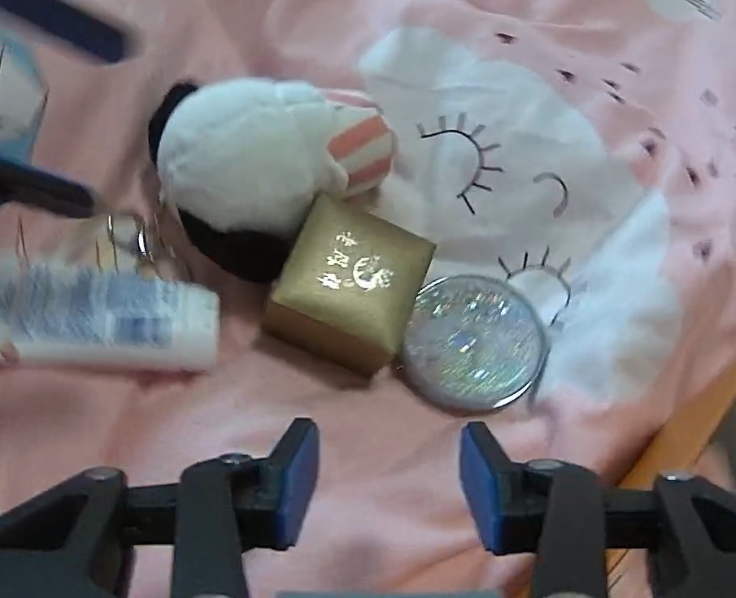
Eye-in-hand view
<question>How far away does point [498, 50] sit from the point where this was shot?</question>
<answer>I'd say 34.3 cm.</answer>
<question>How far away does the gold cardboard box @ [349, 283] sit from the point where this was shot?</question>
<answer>Its depth is about 26.2 cm.</answer>
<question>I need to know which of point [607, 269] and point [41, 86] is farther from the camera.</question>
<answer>Point [607, 269], it's more distant.</answer>
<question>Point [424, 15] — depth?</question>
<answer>It's about 35.0 cm away.</answer>
